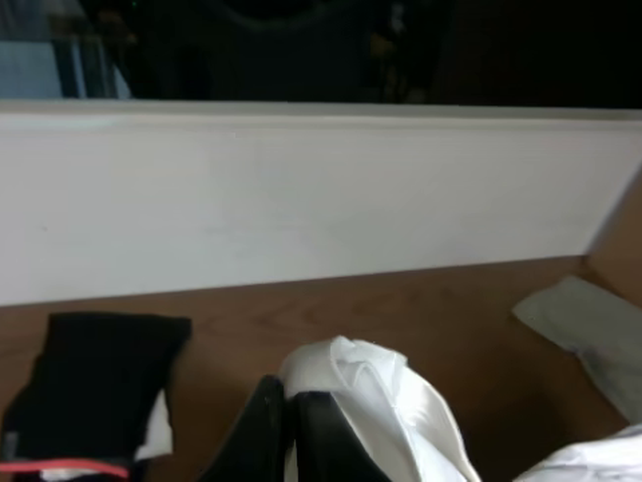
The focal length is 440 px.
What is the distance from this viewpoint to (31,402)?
543 mm

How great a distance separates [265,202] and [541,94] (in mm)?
594

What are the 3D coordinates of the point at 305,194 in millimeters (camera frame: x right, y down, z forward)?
(-31, -87, 820)

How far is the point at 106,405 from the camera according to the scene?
561mm

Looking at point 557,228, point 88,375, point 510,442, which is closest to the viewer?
point 88,375

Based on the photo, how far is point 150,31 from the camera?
2.020 feet

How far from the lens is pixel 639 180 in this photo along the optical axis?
1052 mm

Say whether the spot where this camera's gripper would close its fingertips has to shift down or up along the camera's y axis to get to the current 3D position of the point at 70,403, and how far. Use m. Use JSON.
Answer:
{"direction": "down", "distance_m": 0.183}

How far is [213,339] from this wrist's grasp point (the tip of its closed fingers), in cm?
74.2

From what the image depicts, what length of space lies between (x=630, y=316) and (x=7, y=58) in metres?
1.275

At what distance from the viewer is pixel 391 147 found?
0.813m

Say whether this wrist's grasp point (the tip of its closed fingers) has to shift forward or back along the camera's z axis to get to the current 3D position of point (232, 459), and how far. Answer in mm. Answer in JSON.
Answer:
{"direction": "back", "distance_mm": 37}

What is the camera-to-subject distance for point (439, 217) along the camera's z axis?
959mm

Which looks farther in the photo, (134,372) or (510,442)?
(510,442)

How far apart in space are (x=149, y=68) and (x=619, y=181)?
1.052 metres

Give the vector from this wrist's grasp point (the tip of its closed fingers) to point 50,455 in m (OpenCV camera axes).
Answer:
(-0.328, 0.233, 0.416)

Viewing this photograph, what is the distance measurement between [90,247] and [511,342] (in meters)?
0.844

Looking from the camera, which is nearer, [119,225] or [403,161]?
[119,225]

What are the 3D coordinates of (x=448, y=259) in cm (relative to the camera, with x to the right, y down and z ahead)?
(30.0, 4.3, 105.1)

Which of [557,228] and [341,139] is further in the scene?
[557,228]

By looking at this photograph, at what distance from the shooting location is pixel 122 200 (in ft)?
2.350

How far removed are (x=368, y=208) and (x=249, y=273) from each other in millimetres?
279

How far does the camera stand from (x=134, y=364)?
60.7 cm

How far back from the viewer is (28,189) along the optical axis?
25.87 inches

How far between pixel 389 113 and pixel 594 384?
64.2 cm

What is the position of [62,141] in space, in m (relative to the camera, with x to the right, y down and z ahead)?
(-0.393, -0.151, 0.630)

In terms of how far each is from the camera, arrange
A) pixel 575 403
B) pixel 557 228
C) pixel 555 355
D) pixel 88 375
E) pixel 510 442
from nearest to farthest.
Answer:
1. pixel 88 375
2. pixel 510 442
3. pixel 575 403
4. pixel 555 355
5. pixel 557 228
